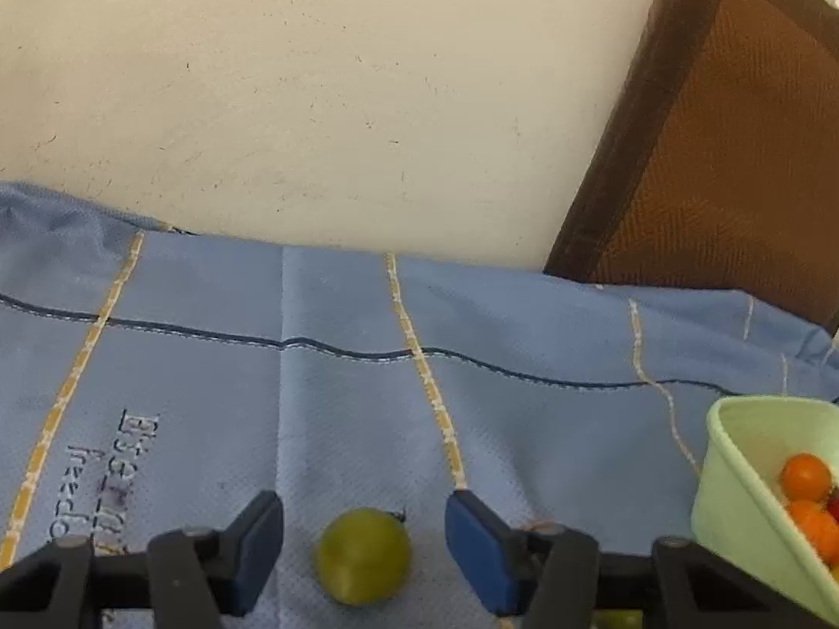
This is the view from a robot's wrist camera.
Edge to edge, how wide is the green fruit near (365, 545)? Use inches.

1.1 inches.

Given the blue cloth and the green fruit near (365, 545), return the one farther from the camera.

The blue cloth.

